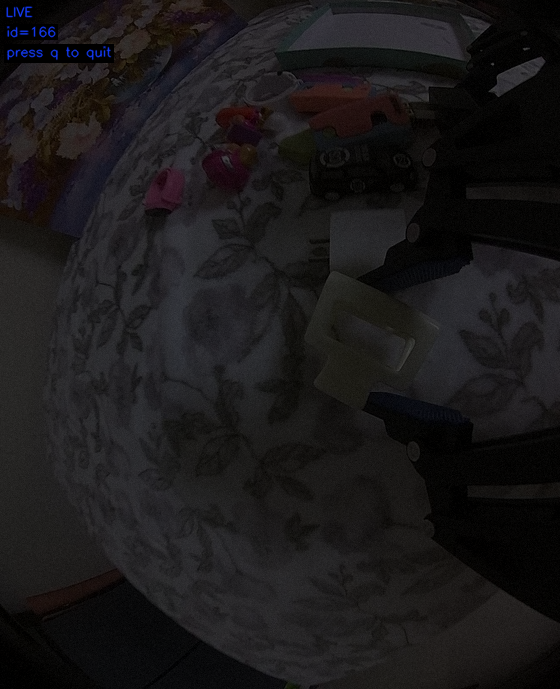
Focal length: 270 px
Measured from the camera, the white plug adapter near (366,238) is 125 millimeters away.
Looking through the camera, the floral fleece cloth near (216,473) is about 178 millimeters away.
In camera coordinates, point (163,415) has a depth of 197 millimeters.
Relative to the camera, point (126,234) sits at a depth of 235 millimeters.
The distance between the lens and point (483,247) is 123 millimeters.
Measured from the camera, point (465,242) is 62 millimeters away.
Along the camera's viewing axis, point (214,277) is 185 millimeters out.
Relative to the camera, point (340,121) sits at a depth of 130 millimeters.
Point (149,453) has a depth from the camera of 206 millimeters.
